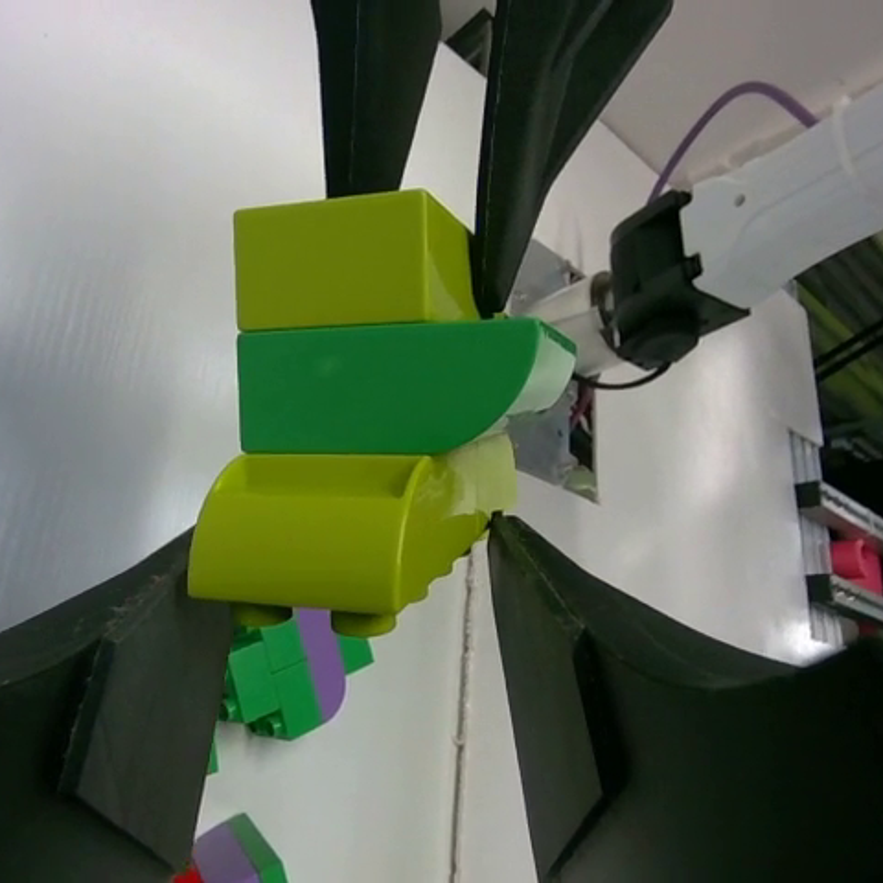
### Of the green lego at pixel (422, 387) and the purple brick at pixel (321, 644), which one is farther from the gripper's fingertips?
The purple brick.

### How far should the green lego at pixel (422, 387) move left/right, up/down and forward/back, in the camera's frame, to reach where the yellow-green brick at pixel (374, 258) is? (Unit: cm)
0.7 cm to the left, 1.9 cm up, 0.1 cm forward.

